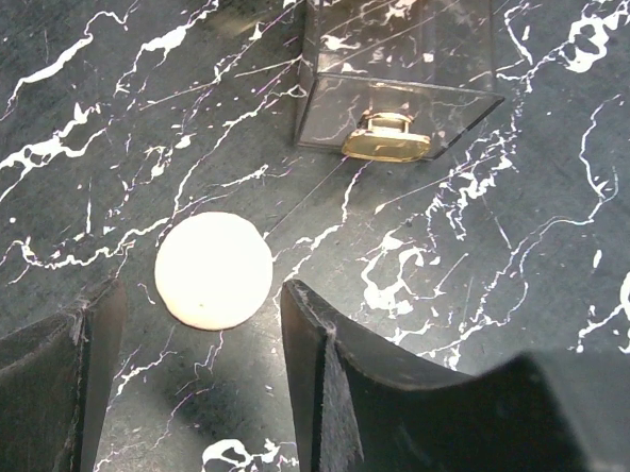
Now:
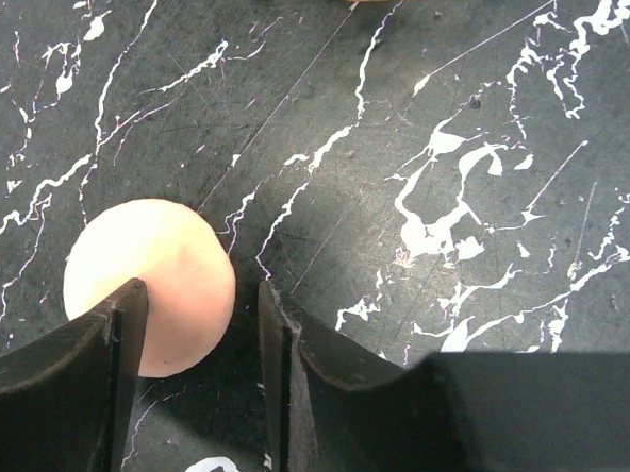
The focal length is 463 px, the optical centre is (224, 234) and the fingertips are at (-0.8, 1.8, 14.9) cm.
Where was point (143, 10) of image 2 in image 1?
[217, 137]
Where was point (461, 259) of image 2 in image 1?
[399, 314]
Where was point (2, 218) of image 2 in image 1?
[95, 251]
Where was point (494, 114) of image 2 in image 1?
[418, 231]
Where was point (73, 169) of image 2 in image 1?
[155, 225]
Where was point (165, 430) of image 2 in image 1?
[194, 416]
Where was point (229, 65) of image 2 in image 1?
[267, 179]
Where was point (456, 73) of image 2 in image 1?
[398, 205]
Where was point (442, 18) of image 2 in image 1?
[392, 175]
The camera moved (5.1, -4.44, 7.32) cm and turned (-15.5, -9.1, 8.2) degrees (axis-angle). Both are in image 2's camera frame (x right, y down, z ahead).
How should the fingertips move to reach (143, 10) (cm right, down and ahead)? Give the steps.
Same point in image 1: (217, 137)
Lens distortion: small
Corrected for the turn = (217, 137) rotated by (15.5, 9.1, -8.2) degrees = (269, -10)
Disparity in x = 269 - 143 = 126 px
Pixels from centre = 269 - 224 = 45 px
Depth = (focal length * move right - pixels from centre * move ahead) / disparity = (463 * 5.1 - 45 * 7.32) / 126 = (2361.3 - 329.4) / 126 = 2031.9 / 126 = 16.1 cm
Right of the camera = (x - centre x) * depth / focal length = (143 - 224) * 16.1 / 463 = -2.8 cm
Down from the camera = (y - centre y) * depth / focal length = (10 - 234) * 16.1 / 463 = -7.8 cm
From the fingertips = (right, down, depth) - fingertips = (-2.8, -7.8, 16.1) - (-0.8, 1.8, 14.9) = (-2.0, -9.6, 1.2) cm
Would the fingertips close on that exact spot? no
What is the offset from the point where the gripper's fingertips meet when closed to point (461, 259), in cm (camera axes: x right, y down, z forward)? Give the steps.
Same point in image 1: (399, 314)
Lens distortion: small
Corrected for the turn = (399, 314) rotated by (15.5, 9.1, -8.2) degrees = (490, 156)
Disparity in y = 156 - 259 = -103 px
Pixels from centre = 156 - 234 = -78 px
Depth = (focal length * move down - pixels from centre * move ahead) / disparity = (463 * (-4.44) - (-78) * 7.32) / (-103) = (-2055.72 - (-570.96)) / (-103) = -1484.76 / (-103) = 14.4 cm
Right of the camera = (x - centre x) * depth / focal length = (461 - 224) * 14.4 / 463 = 7.4 cm
Down from the camera = (y - centre y) * depth / focal length = (259 - 234) * 14.4 / 463 = 0.8 cm
From the fingertips = (right, down, depth) - fingertips = (7.4, 0.8, 14.4) - (-0.8, 1.8, 14.9) = (8.2, -1.0, -0.5) cm
Would the fingertips close on that exact spot? no
